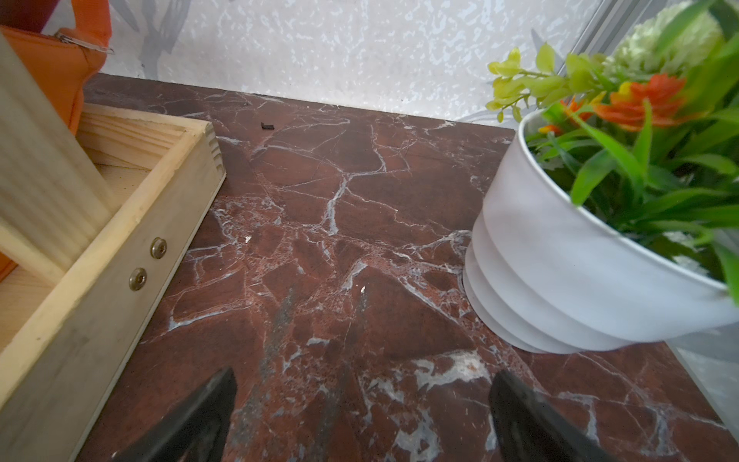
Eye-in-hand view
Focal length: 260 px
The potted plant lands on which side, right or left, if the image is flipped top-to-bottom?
right

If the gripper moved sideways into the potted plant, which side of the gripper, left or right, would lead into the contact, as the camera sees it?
right

